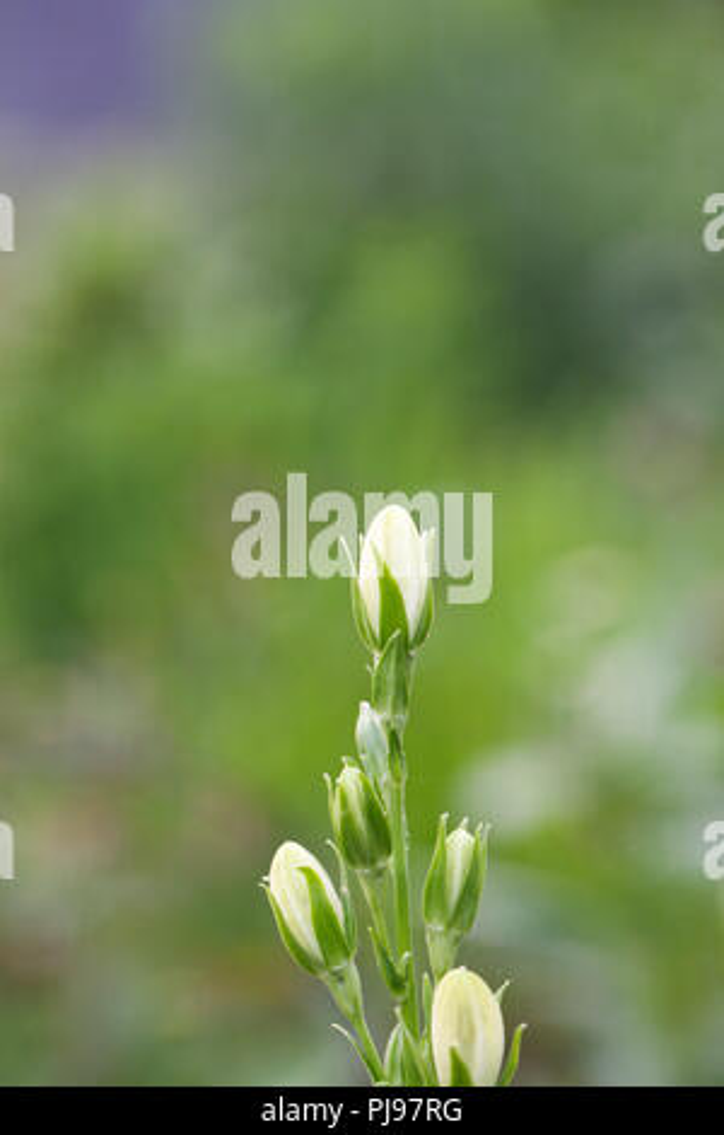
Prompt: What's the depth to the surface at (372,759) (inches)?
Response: 13.0 inches.

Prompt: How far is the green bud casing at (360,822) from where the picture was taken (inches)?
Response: 12.8 inches.

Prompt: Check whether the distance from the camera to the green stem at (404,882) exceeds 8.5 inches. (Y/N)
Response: Y.

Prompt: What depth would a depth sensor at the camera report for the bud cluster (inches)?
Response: 13.0 inches.

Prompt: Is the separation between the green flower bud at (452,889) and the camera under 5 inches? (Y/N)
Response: N.

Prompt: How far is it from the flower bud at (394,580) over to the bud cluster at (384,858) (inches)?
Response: 1.6 inches.

